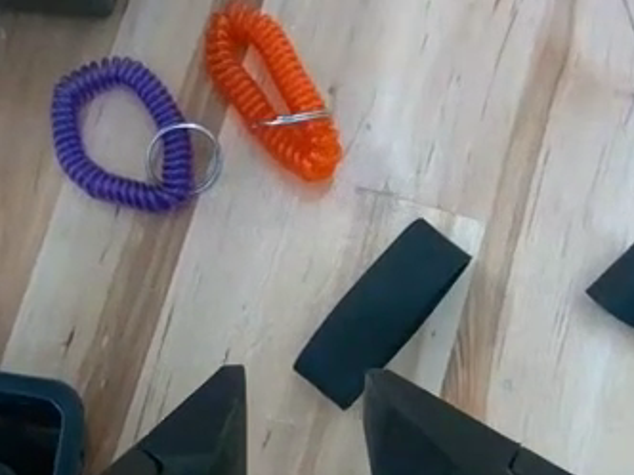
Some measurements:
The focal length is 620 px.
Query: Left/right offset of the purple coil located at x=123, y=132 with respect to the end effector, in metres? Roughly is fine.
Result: 0.05 metres left
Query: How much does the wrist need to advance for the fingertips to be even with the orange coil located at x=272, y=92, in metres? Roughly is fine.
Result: 0.11 metres
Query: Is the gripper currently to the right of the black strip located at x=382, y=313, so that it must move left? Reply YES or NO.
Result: NO
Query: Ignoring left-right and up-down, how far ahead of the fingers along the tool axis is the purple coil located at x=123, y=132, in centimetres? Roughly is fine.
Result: 11 centimetres
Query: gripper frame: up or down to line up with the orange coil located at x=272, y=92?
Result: up
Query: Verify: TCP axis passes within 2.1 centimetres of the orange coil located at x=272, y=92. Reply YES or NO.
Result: NO
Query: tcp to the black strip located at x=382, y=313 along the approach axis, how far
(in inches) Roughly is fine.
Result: 3 inches
